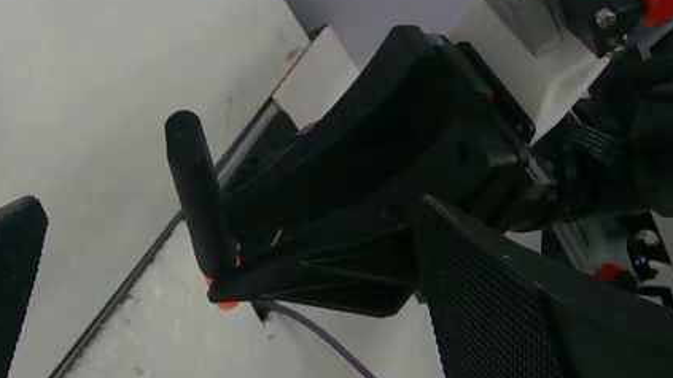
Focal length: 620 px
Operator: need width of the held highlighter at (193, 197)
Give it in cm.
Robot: 1.4 cm
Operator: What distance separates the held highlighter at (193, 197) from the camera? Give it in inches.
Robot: 8.4 in
